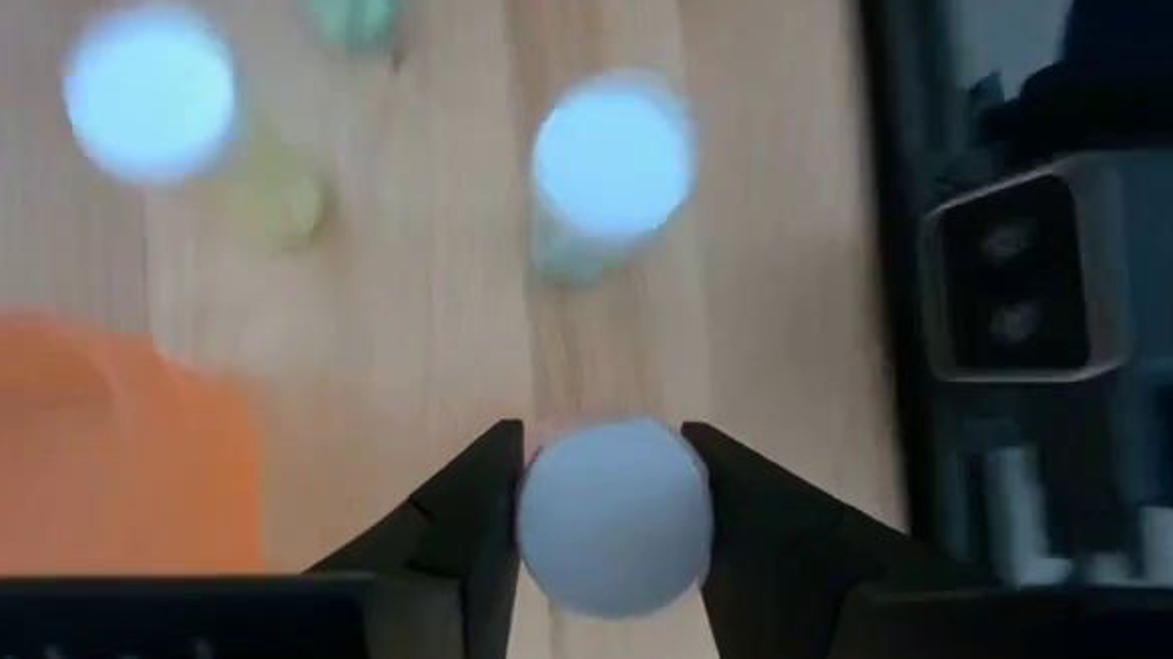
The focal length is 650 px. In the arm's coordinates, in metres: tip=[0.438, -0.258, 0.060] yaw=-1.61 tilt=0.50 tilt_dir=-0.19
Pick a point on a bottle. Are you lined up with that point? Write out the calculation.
Bottle: pixel (617, 517)
Spot straight below the gripper: (603, 462)
Gap right in the image ≈ -0.002 m
Gap up in the image ≈ -0.006 m
Image right, in the arm's axes = (cos(yaw), sin(yaw)) = (cos(-1.61), sin(-1.61)) = (-0.039, -0.999)
Image up, in the arm's axes = (-sin(yaw), cos(yaw)) = (0.999, -0.039)
Move = gap right × image right + gap up × image up = -0.002 × (-0.039, -0.999) + (-0.006) × (0.999, -0.039) = (-0.006, 0.002) m
Target = tip + move = (0.438, -0.258) + (-0.006, 0.002) = (0.432, -0.256) m
Distance to move = √((-0.006)² + 0.002²) = 0.006 m
Lined up (within 0.02 m)? 0.006 < 0.02, so yes
